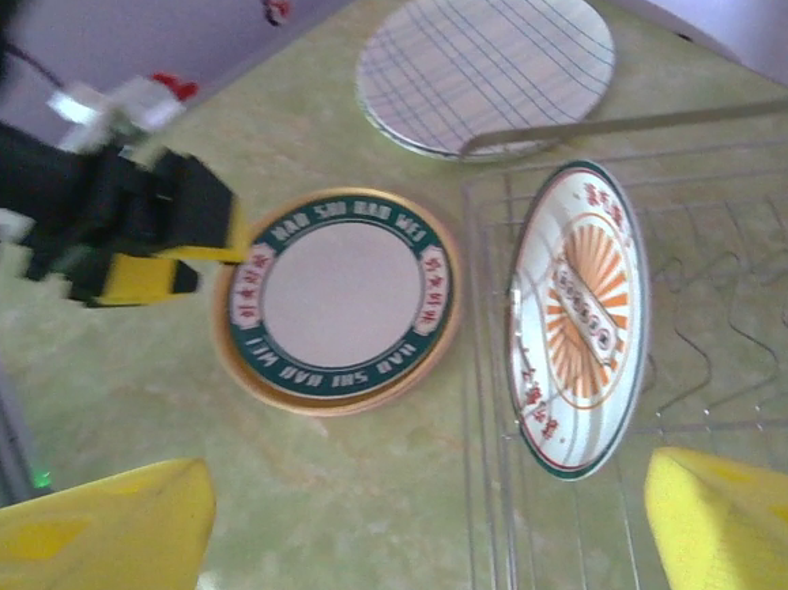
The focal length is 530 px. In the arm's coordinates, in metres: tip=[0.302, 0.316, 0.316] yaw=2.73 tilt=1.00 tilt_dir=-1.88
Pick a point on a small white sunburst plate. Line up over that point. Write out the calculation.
Small white sunburst plate: at (580, 310)
Spot straight below the gripper: (497, 565)
Gap right in the image ≈ 0.064 m
Gap up in the image ≈ 0.126 m
Image right, in the arm's axes = (cos(yaw), sin(yaw)) = (cos(2.73), sin(2.73)) = (-0.916, 0.400)
Image up, in the arm's axes = (-sin(yaw), cos(yaw)) = (-0.400, -0.916)
Move = gap right · image right + gap up · image up = 0.064 · (-0.916, 0.400) + 0.126 · (-0.400, -0.916) = (-0.109, -0.090) m
New position = tip + move = (0.302, 0.316) + (-0.109, -0.090) = (0.193, 0.226) m
Length of the move = √((-0.109)² + (-0.090)²) = 0.141 m
Already lined up (within 0.02 m)? 0.141 ≥ 0.02, so no
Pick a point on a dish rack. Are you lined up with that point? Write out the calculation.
Dish rack: at (746, 222)
Spot straight below the gripper: (497, 565)
Gap right in the image ≈ 0.223 m
Gap up in the image ≈ 0.239 m
Image right, in the arm's axes = (cos(yaw), sin(yaw)) = (cos(2.73), sin(2.73)) = (-0.916, 0.400)
Image up, in the arm's axes = (-sin(yaw), cos(yaw)) = (-0.400, -0.916)
Move = gap right · image right + gap up · image up = 0.223 · (-0.916, 0.400) + 0.239 · (-0.400, -0.916) = (-0.300, -0.130) m
New position = tip + move = (0.302, 0.316) + (-0.300, -0.130) = (0.002, 0.186) m
Length of the move = √((-0.300)² + (-0.130)²) = 0.327 m
Lined up (within 0.02 m)? 0.327 ≥ 0.02, so no
